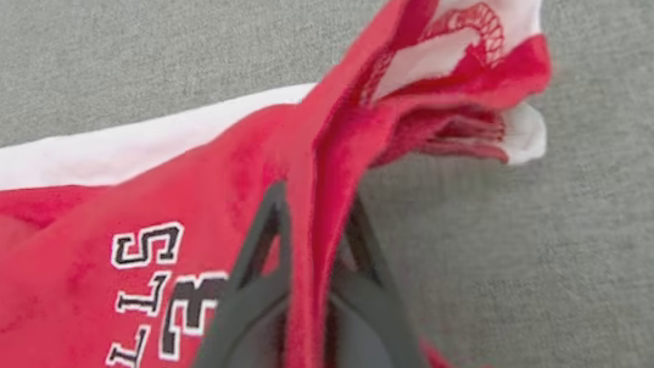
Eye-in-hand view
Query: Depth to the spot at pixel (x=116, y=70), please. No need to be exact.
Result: 24 cm
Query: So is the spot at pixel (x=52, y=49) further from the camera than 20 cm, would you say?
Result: yep
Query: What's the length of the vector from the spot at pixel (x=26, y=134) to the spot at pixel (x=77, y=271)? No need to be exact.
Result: 12 cm
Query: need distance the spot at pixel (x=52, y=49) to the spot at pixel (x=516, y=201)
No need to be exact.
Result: 22 cm
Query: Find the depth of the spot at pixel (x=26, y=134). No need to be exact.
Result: 25 cm
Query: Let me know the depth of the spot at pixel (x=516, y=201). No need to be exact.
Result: 16 cm
